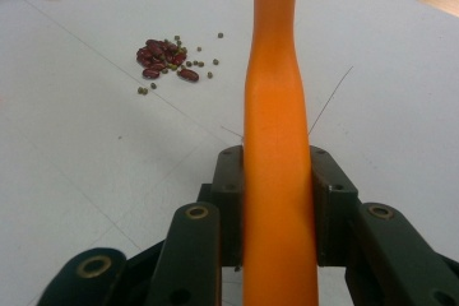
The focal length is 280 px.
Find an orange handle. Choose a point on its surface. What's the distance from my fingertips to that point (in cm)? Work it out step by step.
Where the fingertips would meet: pixel (268, 168), depth ≈ 11.2 cm
Orange handle: pixel (279, 258), depth ≈ 7.8 cm
Forward = object depth - fingertip depth = 7.8 - 11.2 = -3.4 cm
Right of the fingertips ≈ 0.1 cm
Down from the fingertips ≈ 2.3 cm
Distance = √(forward² + right² + down²) = √((-3.4)² + 0.1² + 2.3²) = 4.1 cm
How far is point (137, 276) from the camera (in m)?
0.063
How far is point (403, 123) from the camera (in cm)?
23.1
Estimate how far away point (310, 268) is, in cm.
7.8
